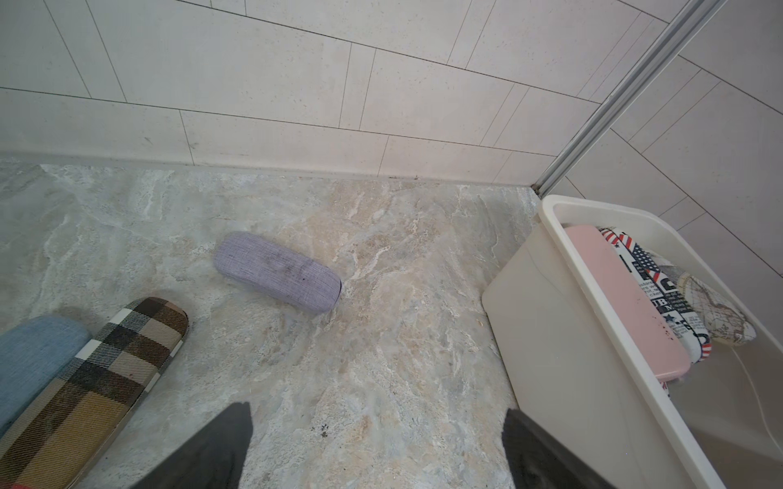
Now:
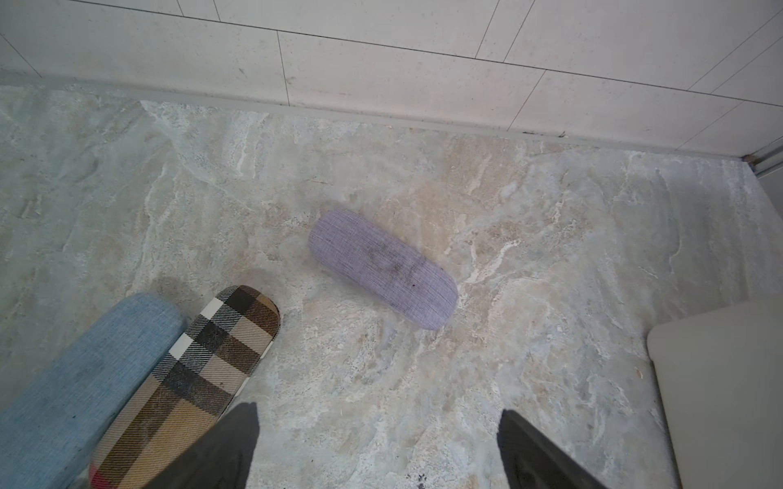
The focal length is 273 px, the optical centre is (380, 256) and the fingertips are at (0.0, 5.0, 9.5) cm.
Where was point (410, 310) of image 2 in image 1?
[302, 298]
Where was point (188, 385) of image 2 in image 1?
[96, 379]
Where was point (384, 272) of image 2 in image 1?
[279, 273]
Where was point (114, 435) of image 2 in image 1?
[12, 436]
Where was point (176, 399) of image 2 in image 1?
[83, 392]
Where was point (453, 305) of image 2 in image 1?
[339, 293]
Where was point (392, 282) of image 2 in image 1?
[286, 279]
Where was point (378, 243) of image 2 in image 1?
[273, 253]
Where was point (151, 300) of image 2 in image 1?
[55, 319]
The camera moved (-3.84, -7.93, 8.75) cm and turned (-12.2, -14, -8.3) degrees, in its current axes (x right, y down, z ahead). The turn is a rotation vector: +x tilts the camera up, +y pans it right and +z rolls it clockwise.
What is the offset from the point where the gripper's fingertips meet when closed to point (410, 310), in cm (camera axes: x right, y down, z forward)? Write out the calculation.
Same point in image 1: (302, 298)
Lens distortion: small
Without the rotation = (302, 298) rotated by (12.2, 14, 8.3) degrees = (370, 233)
Parallax in y = 233 - 310 = -77 px
Pixels from centre = 233 - 256 = -23 px
Depth = (focal length * move down - pixels from centre * move ahead) / parallax = (273 * (-7.93) - (-23) * 8.75) / (-77) = (-2164.89 - (-201.25)) / (-77) = -1963.64 / (-77) = 25.5 cm
Right of the camera: about 2.7 cm
Down from the camera: about 4.8 cm
Offset = (right, down, depth) - fingertips = (2.7, 4.8, 25.5) - (0.0, 5.0, 9.5) = (2.7, -0.2, 16.0) cm
If I closed now, would that point be between the fingertips? no
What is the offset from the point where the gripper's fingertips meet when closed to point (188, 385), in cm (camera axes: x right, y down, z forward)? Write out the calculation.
Same point in image 1: (96, 379)
Lens distortion: small
Without the rotation = (96, 379) rotated by (12.2, 14, 8.3) degrees = (210, 271)
Parallax in y = 271 - 385 = -114 px
Pixels from centre = 271 - 256 = 15 px
Depth = (focal length * move down - pixels from centre * move ahead) / parallax = (273 * (-7.93) - 15 * 8.75) / (-114) = (-2164.89 - 131.25) / (-114) = -2296.14 / (-114) = 20.1 cm
Right of the camera: about -14.2 cm
Down from the camera: about 8.9 cm
Offset = (right, down, depth) - fingertips = (-14.2, 8.9, 20.1) - (0.0, 5.0, 9.5) = (-14.2, 3.9, 10.6) cm
If I closed now, would that point be between the fingertips? no
